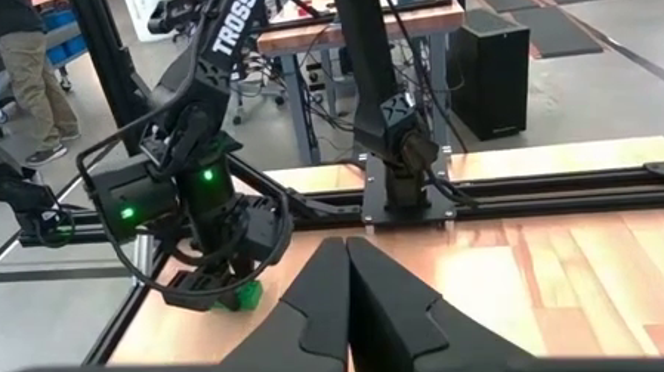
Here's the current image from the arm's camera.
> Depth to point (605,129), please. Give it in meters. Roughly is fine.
2.45
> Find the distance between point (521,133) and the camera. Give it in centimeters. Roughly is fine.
252
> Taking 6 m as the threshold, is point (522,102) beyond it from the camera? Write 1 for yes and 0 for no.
0
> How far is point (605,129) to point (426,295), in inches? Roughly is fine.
108
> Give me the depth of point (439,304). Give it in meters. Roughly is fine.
0.07
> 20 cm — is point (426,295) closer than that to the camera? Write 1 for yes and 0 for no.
1
